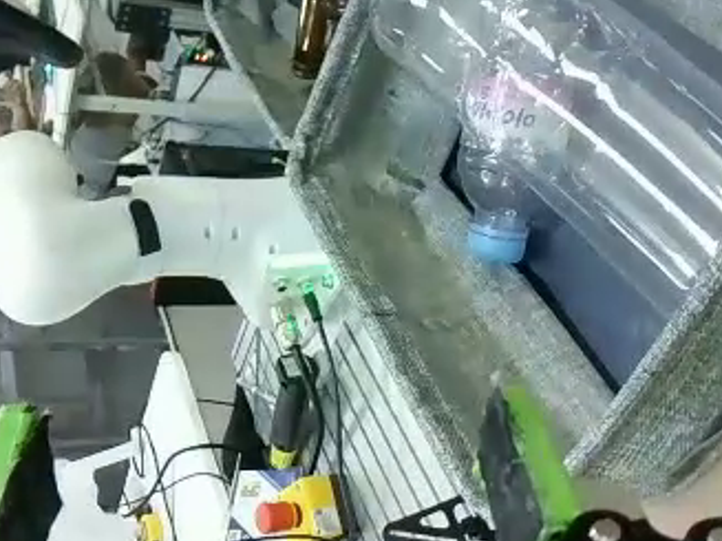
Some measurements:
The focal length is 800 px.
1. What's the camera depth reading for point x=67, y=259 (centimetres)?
74.2
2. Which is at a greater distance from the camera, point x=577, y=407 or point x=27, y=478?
point x=577, y=407
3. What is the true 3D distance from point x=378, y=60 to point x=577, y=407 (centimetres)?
23.8
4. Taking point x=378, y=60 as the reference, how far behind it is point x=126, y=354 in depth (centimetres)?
319.1
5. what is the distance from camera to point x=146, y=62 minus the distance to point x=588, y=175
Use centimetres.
207.1
